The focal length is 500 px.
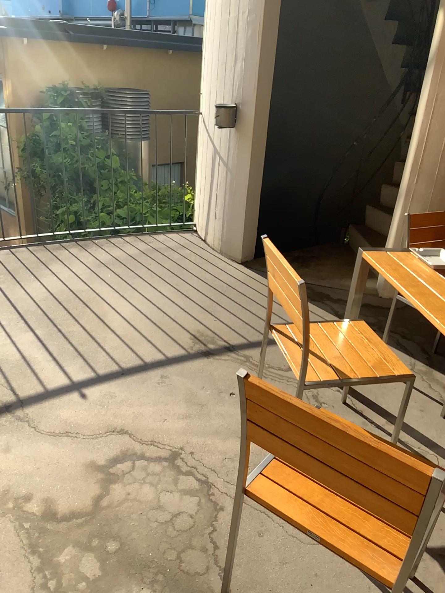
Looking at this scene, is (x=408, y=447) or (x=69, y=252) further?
(x=69, y=252)

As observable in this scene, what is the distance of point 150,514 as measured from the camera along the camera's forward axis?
1746 millimetres

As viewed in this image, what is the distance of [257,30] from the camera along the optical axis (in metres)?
3.29

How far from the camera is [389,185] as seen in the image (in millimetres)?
4469

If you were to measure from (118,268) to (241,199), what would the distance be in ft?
3.46

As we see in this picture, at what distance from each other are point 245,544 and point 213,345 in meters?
1.28

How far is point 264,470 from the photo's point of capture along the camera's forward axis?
1.43 metres

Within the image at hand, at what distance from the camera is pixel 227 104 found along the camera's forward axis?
3656mm

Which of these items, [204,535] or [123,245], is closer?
[204,535]

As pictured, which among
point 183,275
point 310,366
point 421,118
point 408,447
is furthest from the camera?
point 183,275

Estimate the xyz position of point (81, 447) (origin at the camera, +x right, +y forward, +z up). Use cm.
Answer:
(-58, 201, -62)

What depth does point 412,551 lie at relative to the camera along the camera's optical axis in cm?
107

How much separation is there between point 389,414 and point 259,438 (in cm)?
139

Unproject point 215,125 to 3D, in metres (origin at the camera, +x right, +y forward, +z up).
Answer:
(-0.06, 3.88, 1.33)

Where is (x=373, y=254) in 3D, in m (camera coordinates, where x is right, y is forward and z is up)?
(0.66, 2.18, 0.18)

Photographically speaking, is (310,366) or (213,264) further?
(213,264)

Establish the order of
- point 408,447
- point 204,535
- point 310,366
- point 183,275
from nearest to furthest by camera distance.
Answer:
point 204,535, point 310,366, point 408,447, point 183,275

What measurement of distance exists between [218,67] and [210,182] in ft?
2.89

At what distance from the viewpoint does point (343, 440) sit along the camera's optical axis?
38.8 inches

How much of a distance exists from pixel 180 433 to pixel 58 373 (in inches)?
29.2

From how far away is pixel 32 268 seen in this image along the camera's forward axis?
3.58m

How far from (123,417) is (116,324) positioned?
0.84 metres

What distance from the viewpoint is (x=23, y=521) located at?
5.52 ft
